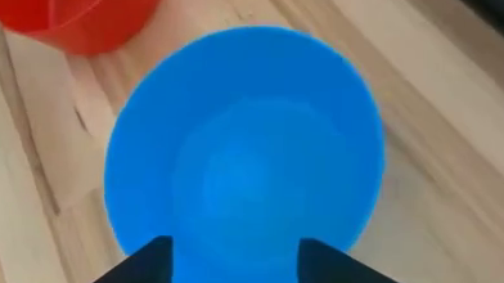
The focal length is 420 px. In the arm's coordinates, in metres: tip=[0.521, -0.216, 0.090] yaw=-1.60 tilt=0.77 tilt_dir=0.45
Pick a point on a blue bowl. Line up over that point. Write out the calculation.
Blue bowl: at (246, 152)
Where the gripper would land: (305, 277)
Gap right in the image ≈ -0.025 m
Gap up in the image ≈ 0.060 m
Image right, in the arm's axes = (cos(yaw), sin(yaw)) = (cos(-1.60), sin(-1.60)) = (-0.029, -1.000)
Image up, in the arm's axes = (-sin(yaw), cos(yaw)) = (1.000, -0.029)
Move = gap right × image right + gap up × image up = -0.025 × (-0.029, -1.000) + 0.060 × (1.000, -0.029) = (0.061, 0.023) m
Goal = tip + move = (0.521, -0.216) + (0.061, 0.023) = (0.582, -0.193) m
Length of the move = √(0.061² + 0.023²) = 0.065 m
Lined up before moving (within 0.02 m)? 0.065 ≥ 0.02, so no
